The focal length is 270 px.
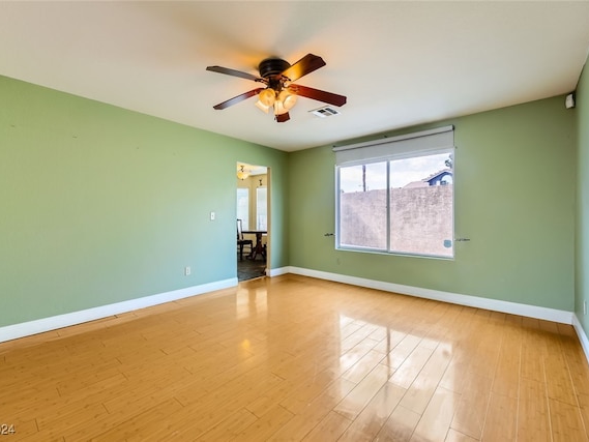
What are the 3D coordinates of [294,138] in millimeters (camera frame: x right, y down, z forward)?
(-8, -1438, 4724)

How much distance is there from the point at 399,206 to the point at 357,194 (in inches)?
30.9

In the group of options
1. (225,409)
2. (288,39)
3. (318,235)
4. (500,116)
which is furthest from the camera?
(318,235)

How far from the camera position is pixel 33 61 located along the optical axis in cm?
231

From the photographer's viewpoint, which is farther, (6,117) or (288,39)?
(6,117)

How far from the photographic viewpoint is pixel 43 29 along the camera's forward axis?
75.1 inches

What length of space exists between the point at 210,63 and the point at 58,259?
8.58ft

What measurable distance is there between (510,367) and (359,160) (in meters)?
3.40

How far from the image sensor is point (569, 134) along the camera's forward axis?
3.06 m

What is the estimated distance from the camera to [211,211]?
439cm

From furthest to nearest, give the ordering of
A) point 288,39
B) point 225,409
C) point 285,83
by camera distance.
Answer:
point 285,83, point 288,39, point 225,409

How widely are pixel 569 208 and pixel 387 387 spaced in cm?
294

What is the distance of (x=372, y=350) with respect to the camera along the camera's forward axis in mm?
2492

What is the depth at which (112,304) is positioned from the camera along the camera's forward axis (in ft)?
10.8

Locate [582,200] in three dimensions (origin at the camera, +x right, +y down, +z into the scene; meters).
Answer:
(2.72, -0.20, 2.65)

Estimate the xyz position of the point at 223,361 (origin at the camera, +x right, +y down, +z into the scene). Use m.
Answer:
(-0.61, 1.19, 2.29)

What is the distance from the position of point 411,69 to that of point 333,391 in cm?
276

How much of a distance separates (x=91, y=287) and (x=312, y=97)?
10.6 feet

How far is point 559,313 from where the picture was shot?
3146 millimetres

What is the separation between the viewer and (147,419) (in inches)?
63.6

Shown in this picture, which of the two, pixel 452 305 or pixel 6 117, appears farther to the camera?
pixel 452 305

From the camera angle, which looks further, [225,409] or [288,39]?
[288,39]

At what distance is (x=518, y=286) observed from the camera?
3.38 m
